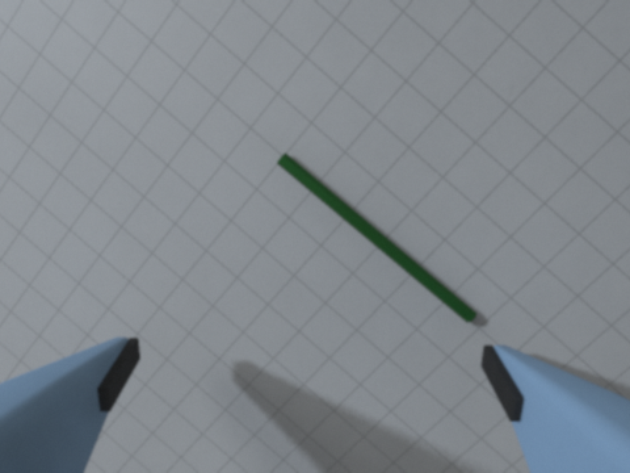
1. Find the distance between the spot at column 498, row 130 and the spot at column 301, row 375. Give it in centimetres. Just the number.
7.2
2. Is the spot at column 12, row 350 nearer to the camera than the spot at column 509, row 273, or the other way round?
spot at column 509, row 273
3. farther from camera: the spot at column 498, row 130 or the spot at column 187, row 455?
spot at column 187, row 455
4. For the spot at column 542, row 24 and the spot at column 301, row 375, which is farther from the camera?
spot at column 301, row 375
5. The spot at column 250, row 3 — depth in centimetres? Just the number.
11.5
6. If you stretched a string from the spot at column 250, row 3 straight to the spot at column 542, row 24, how long would it be in centimetres? Just the number.
6.0
7. What's the length of the vector from the spot at column 187, row 455 to the spot at column 509, row 273 in centimetres? Just the number.
9.3
